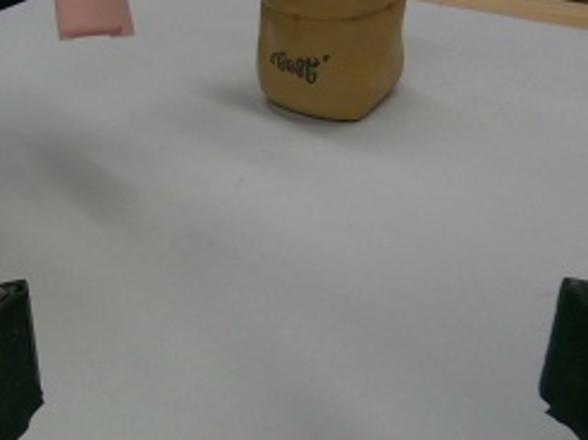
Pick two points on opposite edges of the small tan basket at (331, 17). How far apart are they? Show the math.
Actual size ≈ 7.8 cm
Opposite edges: (259, 47), (402, 47)
Size in the image = 402 - 259 = 143 px
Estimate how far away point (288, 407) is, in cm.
17.3
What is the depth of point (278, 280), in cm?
21.4
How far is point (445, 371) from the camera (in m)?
0.173
